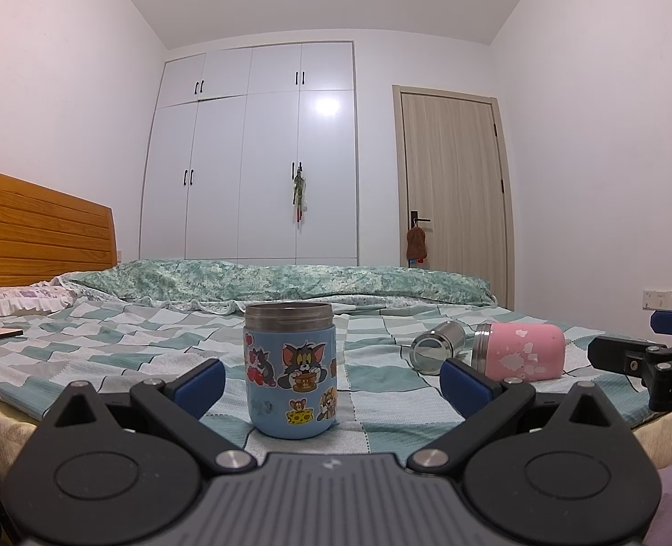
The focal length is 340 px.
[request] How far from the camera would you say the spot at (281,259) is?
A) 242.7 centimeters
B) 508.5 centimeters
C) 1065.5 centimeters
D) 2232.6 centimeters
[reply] A
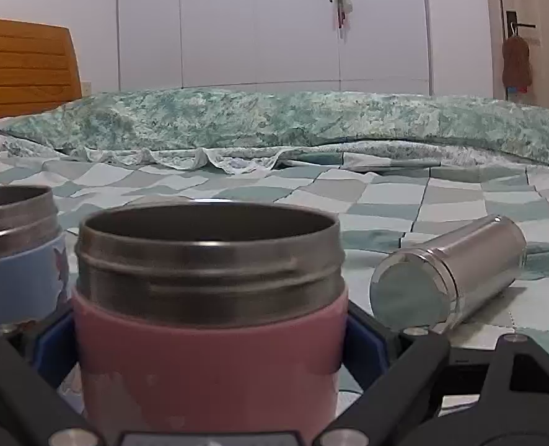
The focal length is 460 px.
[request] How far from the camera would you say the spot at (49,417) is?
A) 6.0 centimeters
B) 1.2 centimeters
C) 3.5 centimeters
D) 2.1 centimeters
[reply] A
